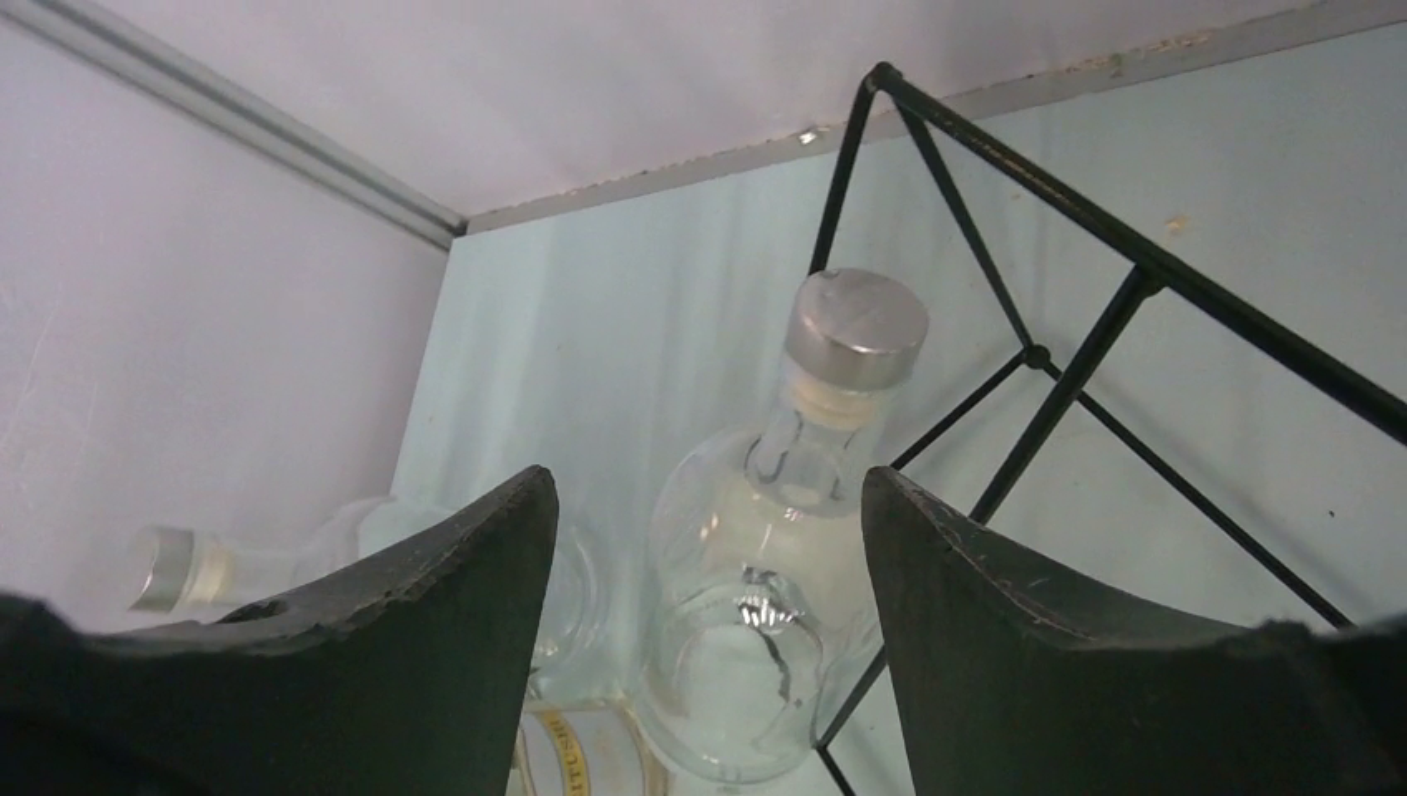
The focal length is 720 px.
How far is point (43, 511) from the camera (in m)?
0.45
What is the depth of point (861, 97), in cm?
18.2
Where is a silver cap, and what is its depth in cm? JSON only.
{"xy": [168, 543], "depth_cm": 27.6}
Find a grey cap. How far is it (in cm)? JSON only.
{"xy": [856, 330], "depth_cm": 16.8}
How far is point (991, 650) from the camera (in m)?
0.08
